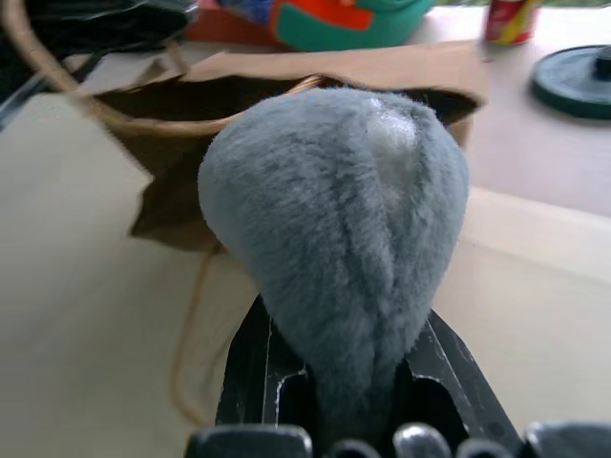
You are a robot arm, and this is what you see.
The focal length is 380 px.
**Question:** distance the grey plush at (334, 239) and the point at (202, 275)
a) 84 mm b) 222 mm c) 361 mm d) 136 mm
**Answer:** b

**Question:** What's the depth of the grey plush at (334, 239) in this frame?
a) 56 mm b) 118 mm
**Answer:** a

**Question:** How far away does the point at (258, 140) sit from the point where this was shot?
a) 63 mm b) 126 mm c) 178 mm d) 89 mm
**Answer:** a

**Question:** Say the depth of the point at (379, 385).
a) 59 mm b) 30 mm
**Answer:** a

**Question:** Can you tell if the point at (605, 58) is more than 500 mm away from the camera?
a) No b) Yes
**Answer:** a

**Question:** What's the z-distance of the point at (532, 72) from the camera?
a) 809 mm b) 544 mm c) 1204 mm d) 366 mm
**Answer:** d

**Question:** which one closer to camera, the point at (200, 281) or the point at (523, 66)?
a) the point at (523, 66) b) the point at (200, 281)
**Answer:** b

